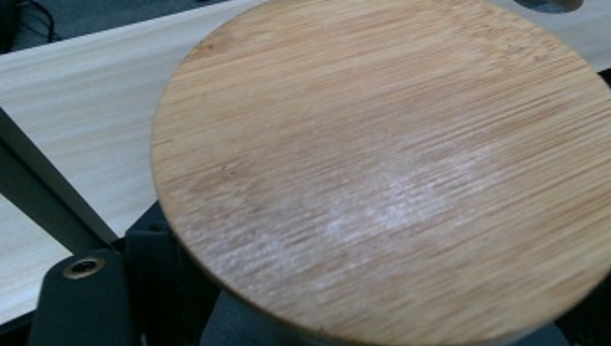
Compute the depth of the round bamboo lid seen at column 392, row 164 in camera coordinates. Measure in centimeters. Close to 4.3 centimetres.
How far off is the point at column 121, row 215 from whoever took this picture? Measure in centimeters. Close to 17.6 centimetres.
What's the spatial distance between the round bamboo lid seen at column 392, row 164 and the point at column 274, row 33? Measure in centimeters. Straight line: 2.9 centimetres.
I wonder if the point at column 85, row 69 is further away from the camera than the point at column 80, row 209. yes
